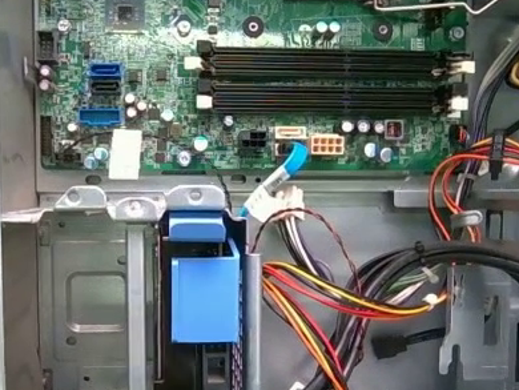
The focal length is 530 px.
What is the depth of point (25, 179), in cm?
27.1
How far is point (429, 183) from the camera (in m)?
0.317
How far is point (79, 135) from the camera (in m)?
0.296
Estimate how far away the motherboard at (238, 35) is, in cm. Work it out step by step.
Actual size ≈ 24.4 cm
Edge pixels: (37, 35), (465, 35)
Size in pixels = 465 - 37 = 428 px
Depth = focal length × actual size / size in pixels = 530 × 24.4 / 428 = 30.2 cm
